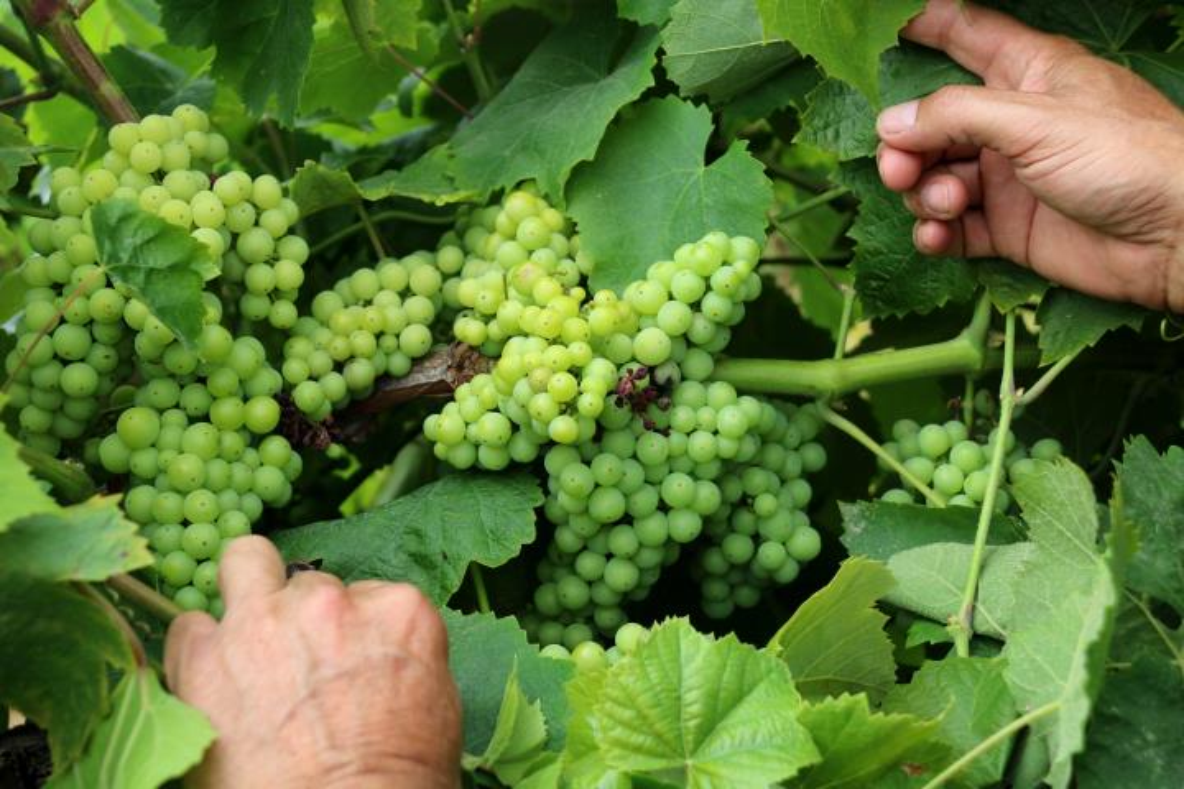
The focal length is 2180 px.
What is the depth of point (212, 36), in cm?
98.5
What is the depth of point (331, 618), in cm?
75.3
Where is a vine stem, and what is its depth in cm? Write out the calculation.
Pixel: (989, 500)
Edge pixels: (959, 655), (1012, 313)
Span in the image = √((1012 - 959)² + (655 - 313)²) = 346 px
Real span ≈ 13.6 cm
Distance from the camera = focal length · real span / span in the image = 2180 · 13.6 / 346 = 85.7 cm
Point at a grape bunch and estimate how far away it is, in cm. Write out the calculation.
Pixel: (959, 462)
Edge pixels: (882, 464), (1059, 456)
Span in the image = √((1059 - 882)² + (464 - 456)²) = 177 px
Real span ≈ 7.6 cm
Distance from the camera = focal length · real span / span in the image = 2180 · 7.6 / 177 = 93.6 cm
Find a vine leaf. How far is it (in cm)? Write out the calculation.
Pixel: (426, 533)
Edge pixels: (285, 556), (541, 500)
Span in the image = √((541 - 285)² + (556 - 500)²) = 262 px
Real span ≈ 10.8 cm
Distance from the camera = focal length · real span / span in the image = 2180 · 10.8 / 262 = 89.9 cm
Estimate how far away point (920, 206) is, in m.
0.946
